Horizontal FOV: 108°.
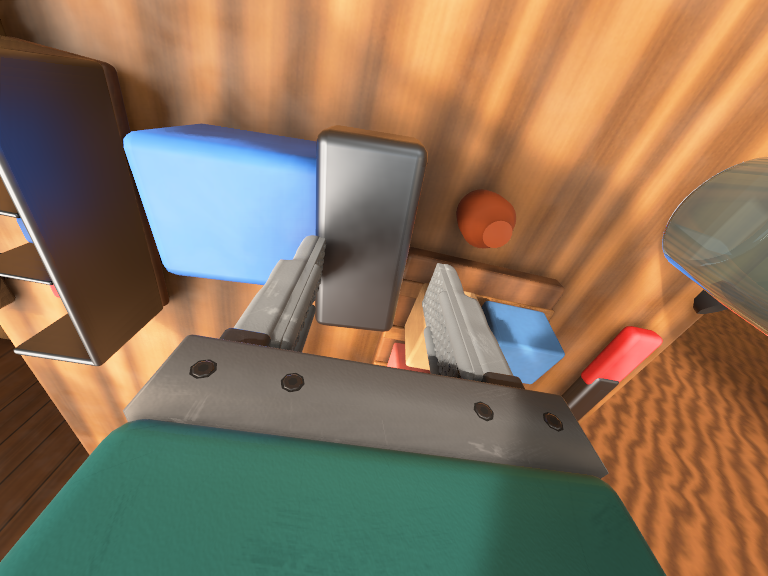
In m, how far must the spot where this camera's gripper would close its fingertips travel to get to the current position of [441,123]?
0.11

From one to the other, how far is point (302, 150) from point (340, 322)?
0.10m

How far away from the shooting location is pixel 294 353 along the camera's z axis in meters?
0.07

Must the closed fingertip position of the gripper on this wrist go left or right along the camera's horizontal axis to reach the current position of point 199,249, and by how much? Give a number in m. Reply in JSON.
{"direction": "left", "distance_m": 0.102}

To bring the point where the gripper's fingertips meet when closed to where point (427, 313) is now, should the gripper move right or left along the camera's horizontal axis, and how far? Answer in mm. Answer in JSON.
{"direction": "right", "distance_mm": 26}

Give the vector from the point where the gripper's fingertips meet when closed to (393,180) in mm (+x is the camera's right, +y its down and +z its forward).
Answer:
(8, -40, -28)

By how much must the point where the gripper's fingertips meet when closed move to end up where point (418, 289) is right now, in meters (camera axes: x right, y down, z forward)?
(0.032, 0.010, 0.078)

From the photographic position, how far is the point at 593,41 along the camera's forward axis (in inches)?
6.35

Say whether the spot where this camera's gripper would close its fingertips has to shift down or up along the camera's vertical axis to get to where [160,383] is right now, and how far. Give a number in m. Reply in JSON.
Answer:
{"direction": "down", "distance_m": 0.026}

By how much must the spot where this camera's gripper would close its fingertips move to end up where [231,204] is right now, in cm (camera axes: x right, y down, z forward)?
(-7.6, -3.5, -0.8)

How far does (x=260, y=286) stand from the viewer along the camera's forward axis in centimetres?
25.7

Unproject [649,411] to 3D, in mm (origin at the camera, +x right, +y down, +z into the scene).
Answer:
(494, 230, 520)

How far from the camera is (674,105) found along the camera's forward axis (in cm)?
17.8

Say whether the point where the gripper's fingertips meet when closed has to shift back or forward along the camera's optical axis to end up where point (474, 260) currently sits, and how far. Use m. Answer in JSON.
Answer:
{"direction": "forward", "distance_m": 0.087}

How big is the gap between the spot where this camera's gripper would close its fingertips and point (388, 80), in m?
0.12

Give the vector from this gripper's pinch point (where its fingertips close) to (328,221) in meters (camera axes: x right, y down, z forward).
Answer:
(-0.023, -0.024, -0.017)

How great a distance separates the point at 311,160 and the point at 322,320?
8.9 cm

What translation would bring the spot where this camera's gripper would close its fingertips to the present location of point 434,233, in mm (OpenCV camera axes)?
(45, -36, 74)

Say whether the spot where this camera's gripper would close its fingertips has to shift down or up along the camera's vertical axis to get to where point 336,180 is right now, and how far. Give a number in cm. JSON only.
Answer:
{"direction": "up", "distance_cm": 4.0}

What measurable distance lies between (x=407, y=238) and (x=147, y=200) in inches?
5.34
